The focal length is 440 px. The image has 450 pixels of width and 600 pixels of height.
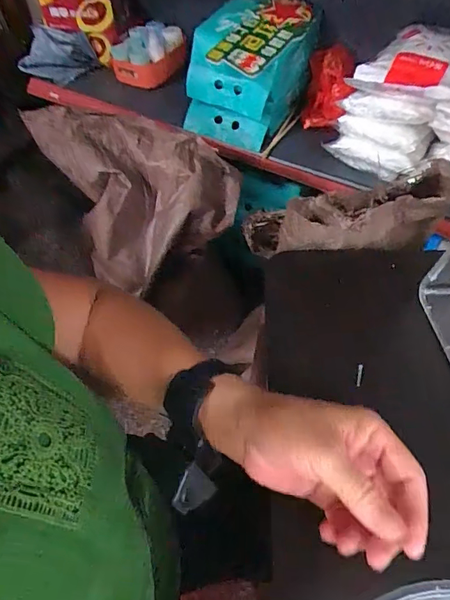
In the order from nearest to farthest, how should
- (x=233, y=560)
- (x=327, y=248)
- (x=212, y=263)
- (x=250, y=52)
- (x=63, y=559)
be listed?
(x=63, y=559)
(x=327, y=248)
(x=233, y=560)
(x=250, y=52)
(x=212, y=263)

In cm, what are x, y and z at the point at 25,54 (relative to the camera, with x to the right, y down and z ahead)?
(-57.3, -70.6, 125.9)

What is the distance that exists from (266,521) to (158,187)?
0.681 meters

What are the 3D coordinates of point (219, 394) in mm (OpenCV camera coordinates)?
(-4, 65, 301)

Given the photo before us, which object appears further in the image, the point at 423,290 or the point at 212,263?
the point at 212,263

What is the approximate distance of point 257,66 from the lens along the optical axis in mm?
869

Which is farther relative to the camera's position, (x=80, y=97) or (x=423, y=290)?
(x=80, y=97)

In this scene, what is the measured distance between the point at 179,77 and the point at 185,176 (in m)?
0.388

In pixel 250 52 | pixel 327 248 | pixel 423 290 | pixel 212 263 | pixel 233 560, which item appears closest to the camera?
pixel 423 290

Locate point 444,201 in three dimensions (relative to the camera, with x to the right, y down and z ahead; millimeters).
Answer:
(258, -115, 514)

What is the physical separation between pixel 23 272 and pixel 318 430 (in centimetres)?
23.6

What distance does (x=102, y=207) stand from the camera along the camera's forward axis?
91.9 centimetres

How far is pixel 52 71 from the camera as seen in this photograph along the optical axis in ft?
4.091

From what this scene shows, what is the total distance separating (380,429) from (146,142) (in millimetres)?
803

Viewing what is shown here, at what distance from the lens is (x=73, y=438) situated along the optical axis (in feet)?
0.952

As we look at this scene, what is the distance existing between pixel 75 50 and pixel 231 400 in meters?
1.261

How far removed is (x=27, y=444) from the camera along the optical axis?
0.260 m

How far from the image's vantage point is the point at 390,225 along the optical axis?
0.522 meters

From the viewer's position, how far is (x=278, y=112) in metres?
1.020

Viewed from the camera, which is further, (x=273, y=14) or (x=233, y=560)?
(x=273, y=14)

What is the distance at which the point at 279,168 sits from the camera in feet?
3.300

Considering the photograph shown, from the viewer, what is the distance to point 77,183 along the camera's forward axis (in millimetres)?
925

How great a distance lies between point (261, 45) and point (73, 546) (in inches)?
37.04
